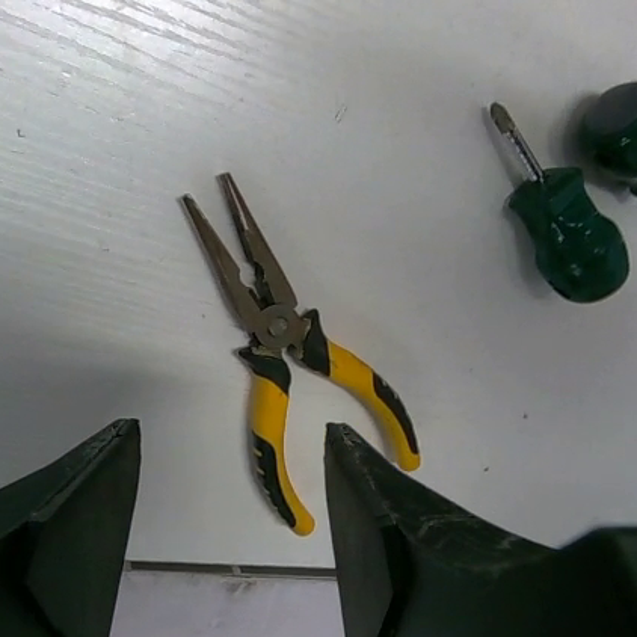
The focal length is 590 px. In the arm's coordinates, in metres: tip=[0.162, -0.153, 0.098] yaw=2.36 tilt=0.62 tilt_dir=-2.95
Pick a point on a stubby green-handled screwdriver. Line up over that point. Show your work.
Stubby green-handled screwdriver: pixel (580, 245)
Going straight down, the gripper lands at: (152, 331)
Gap right in the picture: about 0.174 m
Gap up in the picture: about 0.028 m
Picture right, in the arm's axes = (cos(yaw), sin(yaw)) = (cos(2.36), sin(2.36)) = (-0.710, 0.704)
Picture up, in the arm's axes = (-sin(yaw), cos(yaw)) = (-0.704, -0.710)
Move = gap right * picture right + gap up * picture up = 0.174 * (-0.710, 0.704) + 0.028 * (-0.704, -0.710) = (-0.143, 0.103) m
Target = tip + move = (0.162, -0.153) + (-0.143, 0.103) = (0.019, -0.050) m
Distance to move = sqrt((-0.143)^2 + 0.103^2) = 0.176 m
Lined up already (within 0.02 m)? 0.176 >= 0.02, so no
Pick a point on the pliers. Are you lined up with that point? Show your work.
Pliers: pixel (264, 308)
Going straight down, the gripper lands at: (152, 331)
Gap right in the picture: about 0.042 m
Gap up in the picture: about 0.008 m
Picture right, in the arm's axes = (cos(yaw), sin(yaw)) = (cos(2.36), sin(2.36)) = (-0.710, 0.704)
Picture up, in the arm's axes = (-sin(yaw), cos(yaw)) = (-0.704, -0.710)
Move = gap right * picture right + gap up * picture up = 0.042 * (-0.710, 0.704) + 0.008 * (-0.704, -0.710) = (-0.035, 0.024) m
Target = tip + move = (0.162, -0.153) + (-0.035, 0.024) = (0.127, -0.129) m
Distance to move = sqrt((-0.035)^2 + 0.024^2) = 0.042 m
Lined up (within 0.02 m)? 0.042 >= 0.02, so no
